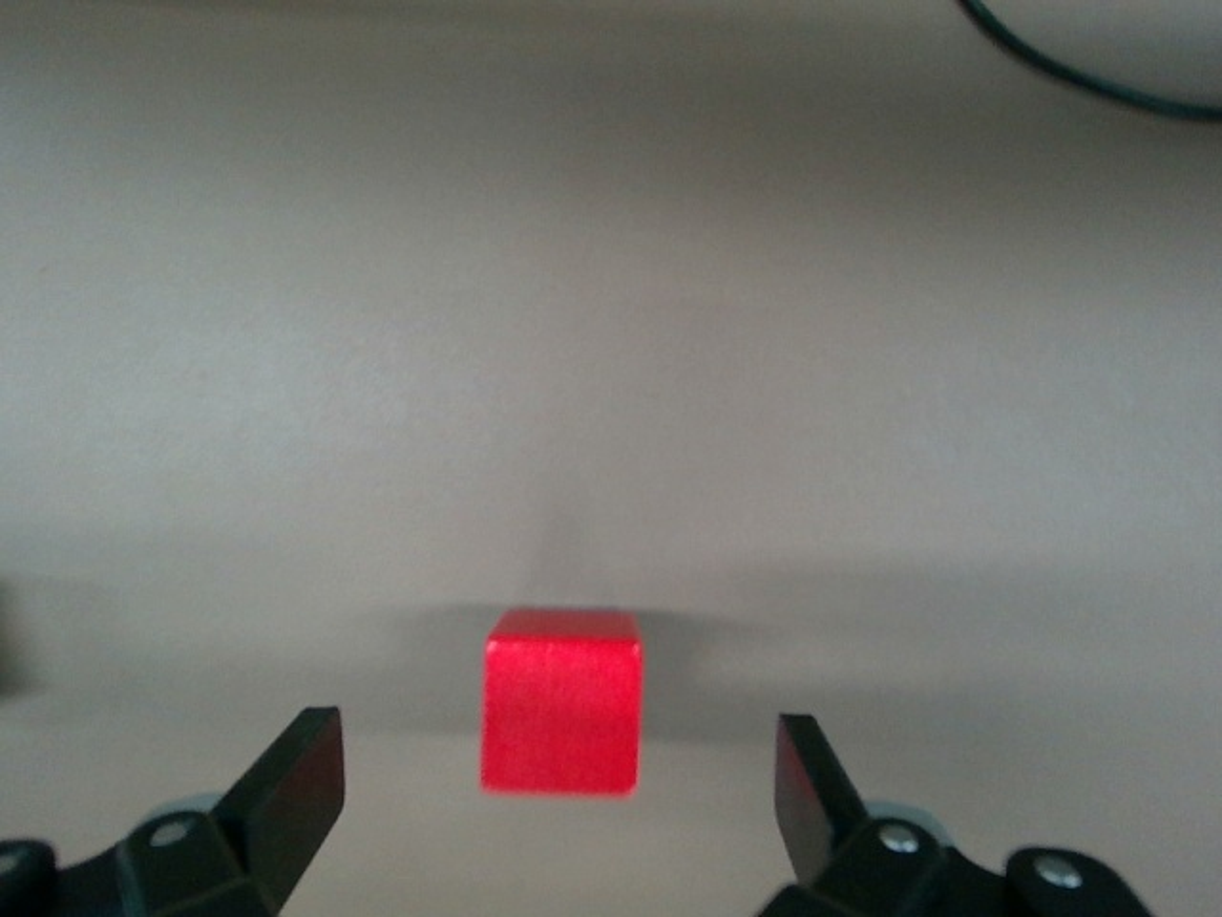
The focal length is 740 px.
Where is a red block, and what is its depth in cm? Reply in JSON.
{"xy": [558, 702], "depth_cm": 23.9}
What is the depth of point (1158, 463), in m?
0.334
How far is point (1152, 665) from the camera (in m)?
0.332
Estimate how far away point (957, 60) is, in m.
0.336
